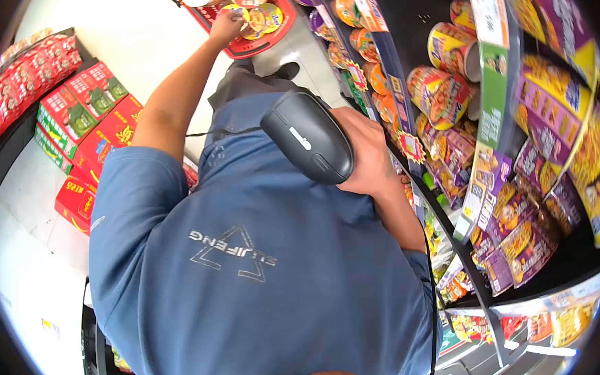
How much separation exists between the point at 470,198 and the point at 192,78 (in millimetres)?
572

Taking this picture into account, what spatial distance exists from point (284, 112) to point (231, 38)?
0.330 meters

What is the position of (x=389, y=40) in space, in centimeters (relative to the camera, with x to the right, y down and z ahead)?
(19.2, -30.9, 33.9)

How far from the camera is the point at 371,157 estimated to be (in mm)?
214

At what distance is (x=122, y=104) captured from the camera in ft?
2.530

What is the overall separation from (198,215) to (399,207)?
26.9cm

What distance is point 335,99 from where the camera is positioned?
1.193m

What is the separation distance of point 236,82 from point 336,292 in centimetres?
47.2

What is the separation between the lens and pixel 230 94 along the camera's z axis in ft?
1.396

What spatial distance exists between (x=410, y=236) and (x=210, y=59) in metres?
0.499

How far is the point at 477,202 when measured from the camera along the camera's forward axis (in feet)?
1.033

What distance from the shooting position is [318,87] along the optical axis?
114.1cm

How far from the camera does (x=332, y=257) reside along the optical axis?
0.626ft

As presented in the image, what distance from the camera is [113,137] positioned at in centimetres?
70.5

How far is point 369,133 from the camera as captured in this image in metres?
0.213

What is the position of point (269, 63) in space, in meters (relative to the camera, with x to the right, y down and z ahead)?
(-0.162, -0.646, 0.963)

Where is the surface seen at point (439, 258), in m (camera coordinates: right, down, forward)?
(0.843, 0.445, 1.026)
